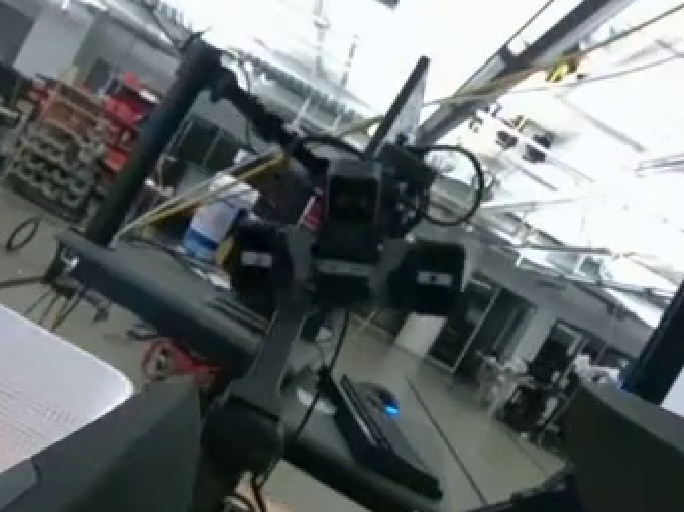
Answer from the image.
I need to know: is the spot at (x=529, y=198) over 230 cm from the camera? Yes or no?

yes

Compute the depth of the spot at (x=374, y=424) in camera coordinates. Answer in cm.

113.3 cm

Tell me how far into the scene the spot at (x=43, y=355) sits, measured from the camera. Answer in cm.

37.4 cm

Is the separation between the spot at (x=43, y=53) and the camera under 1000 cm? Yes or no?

yes

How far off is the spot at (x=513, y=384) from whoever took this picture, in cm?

513.1 cm

